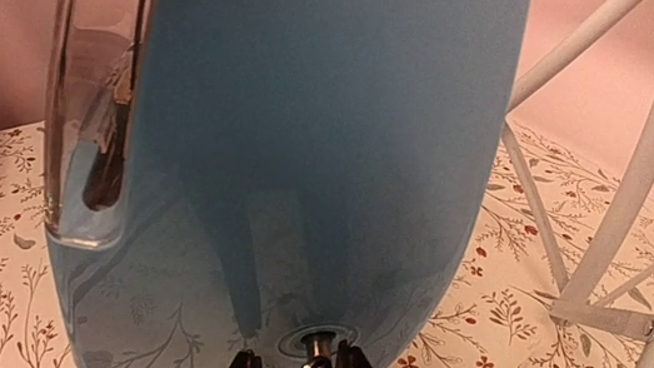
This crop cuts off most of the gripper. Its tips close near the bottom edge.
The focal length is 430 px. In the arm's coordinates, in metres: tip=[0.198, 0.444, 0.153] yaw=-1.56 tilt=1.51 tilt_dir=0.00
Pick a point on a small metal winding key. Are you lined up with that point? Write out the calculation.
Small metal winding key: at (309, 366)
Spot straight below the gripper: (298, 364)
Offset right in the image: about 0.002 m
Offset up in the image: about 0.000 m
Image right, in the arm's axes = (cos(yaw), sin(yaw)) = (cos(-1.56), sin(-1.56)) = (0.011, -1.000)
Image up, in the arm's axes = (-sin(yaw), cos(yaw)) = (1.000, 0.011)
Move = offset right * image right + offset up * image up = 0.002 * (0.011, -1.000) + 0.000 * (1.000, 0.011) = (0.000, -0.002) m
Target = tip + move = (0.198, 0.444) + (0.000, -0.002) = (0.198, 0.442) m
Distance to move = sqrt(0.000^2 + (-0.002)^2) = 0.002 m
Lined up (within 0.02 m)? 0.002 < 0.02, so yes
